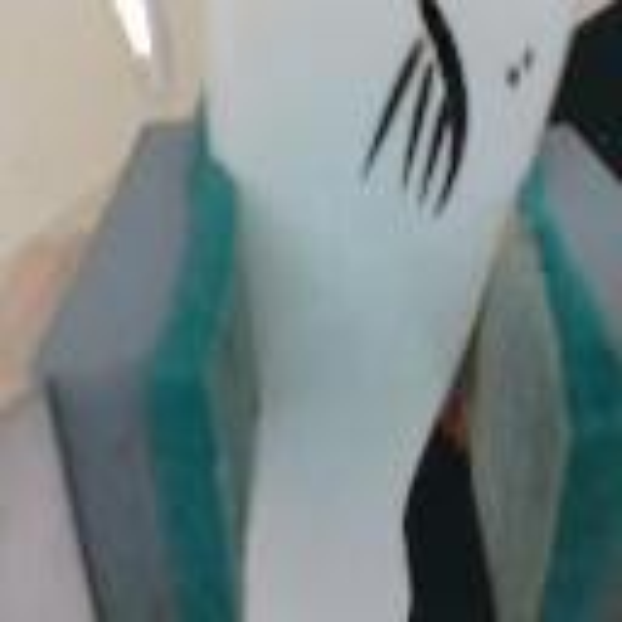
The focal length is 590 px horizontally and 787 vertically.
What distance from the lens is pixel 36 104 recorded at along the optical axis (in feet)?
0.709
